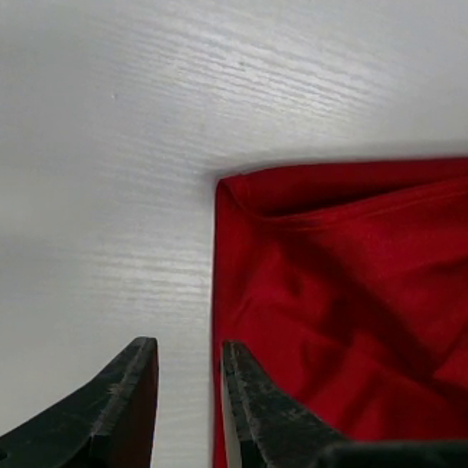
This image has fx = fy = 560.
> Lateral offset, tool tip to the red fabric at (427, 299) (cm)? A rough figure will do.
right by 12
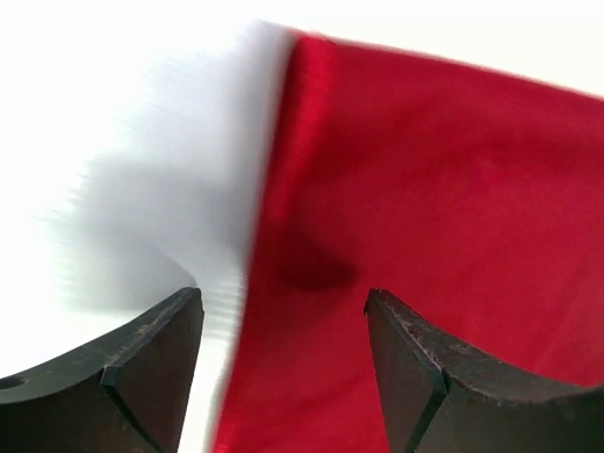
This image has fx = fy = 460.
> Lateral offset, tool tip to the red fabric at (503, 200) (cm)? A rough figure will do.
right by 8
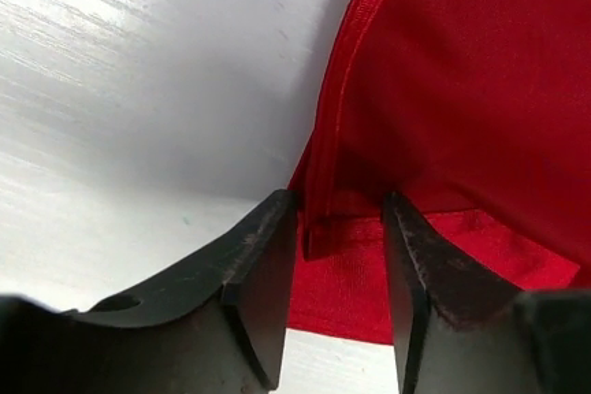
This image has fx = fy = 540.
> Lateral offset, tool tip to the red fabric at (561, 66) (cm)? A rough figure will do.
right by 6
